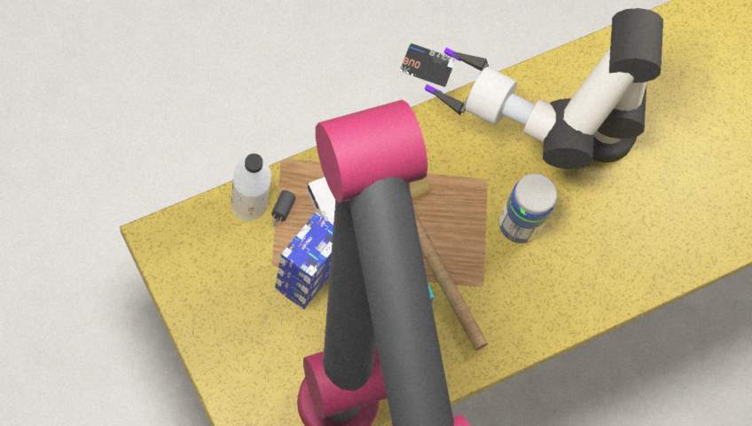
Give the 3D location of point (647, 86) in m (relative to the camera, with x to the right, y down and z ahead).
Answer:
(0.506, -0.235, 3.084)

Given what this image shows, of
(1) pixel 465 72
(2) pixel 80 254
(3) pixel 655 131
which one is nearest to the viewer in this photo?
(3) pixel 655 131

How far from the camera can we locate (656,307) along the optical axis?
115.19 inches

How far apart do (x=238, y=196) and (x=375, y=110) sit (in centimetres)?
79.6

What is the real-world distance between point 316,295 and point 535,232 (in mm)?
397

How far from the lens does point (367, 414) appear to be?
275.3 centimetres

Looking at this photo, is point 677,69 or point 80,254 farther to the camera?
point 80,254

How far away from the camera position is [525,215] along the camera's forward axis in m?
2.816

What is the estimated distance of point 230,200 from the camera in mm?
2903

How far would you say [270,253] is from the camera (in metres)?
2.875

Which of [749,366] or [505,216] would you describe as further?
[749,366]

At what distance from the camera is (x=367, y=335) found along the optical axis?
2.442 m

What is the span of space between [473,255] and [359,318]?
1.897 ft

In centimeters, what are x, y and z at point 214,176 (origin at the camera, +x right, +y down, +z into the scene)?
(-35.2, -8.0, 360.6)

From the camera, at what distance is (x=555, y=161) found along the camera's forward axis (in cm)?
281.3

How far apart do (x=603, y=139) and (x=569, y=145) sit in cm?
23.6

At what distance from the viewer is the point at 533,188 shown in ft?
9.232
